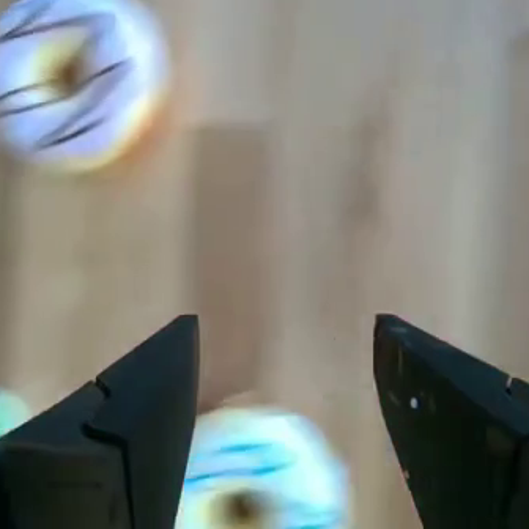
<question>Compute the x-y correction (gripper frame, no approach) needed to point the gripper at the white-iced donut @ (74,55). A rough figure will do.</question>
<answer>8cm to the left / 6cm up</answer>
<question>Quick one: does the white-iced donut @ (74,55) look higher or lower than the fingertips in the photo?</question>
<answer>higher</answer>
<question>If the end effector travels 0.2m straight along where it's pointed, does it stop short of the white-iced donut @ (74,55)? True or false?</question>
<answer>false</answer>
